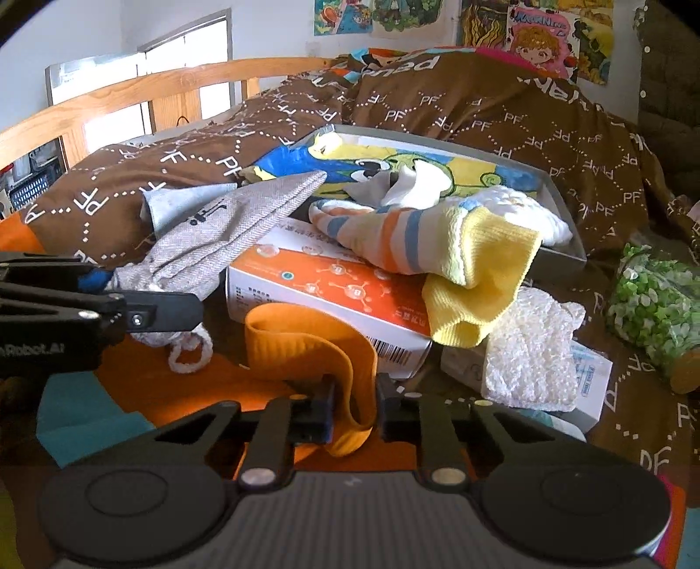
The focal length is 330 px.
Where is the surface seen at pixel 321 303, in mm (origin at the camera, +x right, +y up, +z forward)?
(-18, 0, 176)

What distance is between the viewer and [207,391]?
0.153 m

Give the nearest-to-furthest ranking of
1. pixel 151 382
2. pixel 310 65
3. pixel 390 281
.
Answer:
pixel 151 382 → pixel 390 281 → pixel 310 65

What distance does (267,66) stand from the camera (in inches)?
24.39

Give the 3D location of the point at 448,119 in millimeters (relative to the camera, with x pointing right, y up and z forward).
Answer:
(160, 312, 471)

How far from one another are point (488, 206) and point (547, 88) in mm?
487

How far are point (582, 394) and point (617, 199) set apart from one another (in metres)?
0.394

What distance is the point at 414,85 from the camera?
0.512 m

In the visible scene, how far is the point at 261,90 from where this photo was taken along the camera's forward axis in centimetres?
67.1

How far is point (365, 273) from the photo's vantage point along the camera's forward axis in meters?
0.198

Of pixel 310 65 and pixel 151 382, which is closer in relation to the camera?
pixel 151 382

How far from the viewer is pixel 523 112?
18.15 inches

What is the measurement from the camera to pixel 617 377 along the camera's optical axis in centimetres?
17.4

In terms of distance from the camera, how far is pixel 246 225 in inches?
6.30

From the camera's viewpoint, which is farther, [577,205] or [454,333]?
[577,205]

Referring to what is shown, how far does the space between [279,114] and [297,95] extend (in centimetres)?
16.1

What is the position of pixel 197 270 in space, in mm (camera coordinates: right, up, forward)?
(-78, 16, 146)

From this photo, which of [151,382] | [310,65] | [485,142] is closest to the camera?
[151,382]

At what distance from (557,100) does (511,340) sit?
606 mm

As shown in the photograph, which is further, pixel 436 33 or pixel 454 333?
pixel 436 33

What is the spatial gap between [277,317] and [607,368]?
0.660 ft

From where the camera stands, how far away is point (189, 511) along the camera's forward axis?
0.041 meters

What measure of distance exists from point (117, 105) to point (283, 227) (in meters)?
0.460
